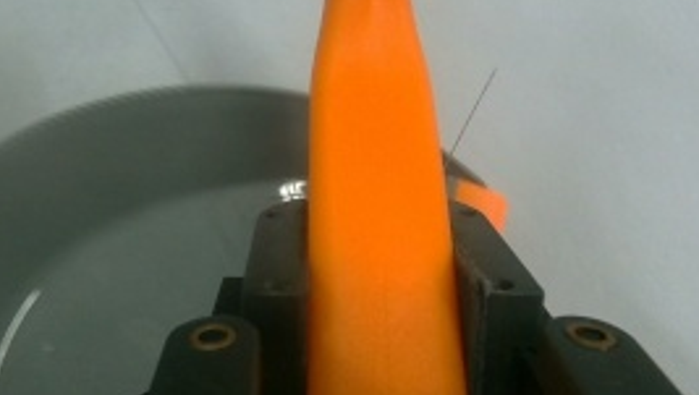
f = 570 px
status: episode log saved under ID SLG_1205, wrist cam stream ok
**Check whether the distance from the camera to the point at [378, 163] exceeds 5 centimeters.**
yes

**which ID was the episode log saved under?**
SLG_1205

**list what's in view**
orange object, black gripper jaws, dark round pan or bowl, small orange piece, pale surface

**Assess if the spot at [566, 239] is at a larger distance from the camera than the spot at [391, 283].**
yes

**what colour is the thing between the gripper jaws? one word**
Orange

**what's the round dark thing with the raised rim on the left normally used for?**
It looks like a pan or shallow bowl, normally used for cooking or holding food.

